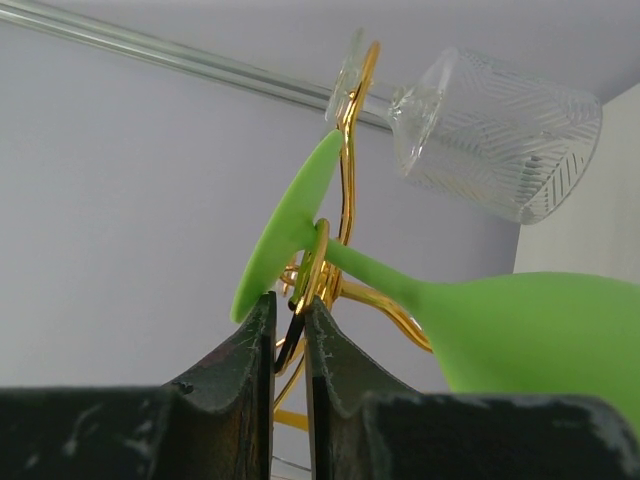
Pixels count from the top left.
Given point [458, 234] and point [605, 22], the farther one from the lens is point [458, 234].
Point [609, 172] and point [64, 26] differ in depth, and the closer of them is point [609, 172].
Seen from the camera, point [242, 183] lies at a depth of 683 mm.
